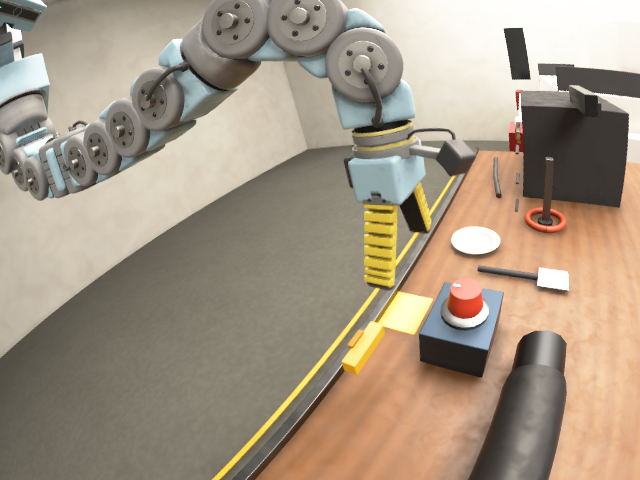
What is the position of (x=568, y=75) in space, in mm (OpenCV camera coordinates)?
(1526, -1010, 1200)

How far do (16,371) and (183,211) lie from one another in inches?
139.48

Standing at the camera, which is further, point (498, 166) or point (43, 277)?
point (43, 277)

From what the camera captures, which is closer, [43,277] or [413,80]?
[43,277]

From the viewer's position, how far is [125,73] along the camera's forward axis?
3381 millimetres

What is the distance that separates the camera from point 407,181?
11.14 inches

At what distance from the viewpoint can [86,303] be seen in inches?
115.62

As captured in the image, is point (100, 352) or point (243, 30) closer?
point (243, 30)

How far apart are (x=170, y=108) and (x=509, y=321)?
655 millimetres

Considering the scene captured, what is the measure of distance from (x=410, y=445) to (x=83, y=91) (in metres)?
4.95

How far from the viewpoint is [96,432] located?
1.30m

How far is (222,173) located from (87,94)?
2.75m

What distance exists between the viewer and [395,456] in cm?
35.4

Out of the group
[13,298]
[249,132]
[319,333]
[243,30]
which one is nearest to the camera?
[243,30]

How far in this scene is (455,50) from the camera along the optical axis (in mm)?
3786

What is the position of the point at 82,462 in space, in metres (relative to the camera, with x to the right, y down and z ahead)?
(-1.487, 1.393, 1.085)

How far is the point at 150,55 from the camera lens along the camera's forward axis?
3611 mm

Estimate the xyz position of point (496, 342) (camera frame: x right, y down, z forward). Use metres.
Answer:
(0.328, 0.190, 0.471)

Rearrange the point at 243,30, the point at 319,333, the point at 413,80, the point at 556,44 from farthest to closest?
the point at 413,80
the point at 556,44
the point at 319,333
the point at 243,30

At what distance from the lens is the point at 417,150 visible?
25.9cm

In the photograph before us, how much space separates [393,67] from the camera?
0.22m

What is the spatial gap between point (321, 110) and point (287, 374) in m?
5.62

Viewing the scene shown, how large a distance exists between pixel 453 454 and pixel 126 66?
5249mm
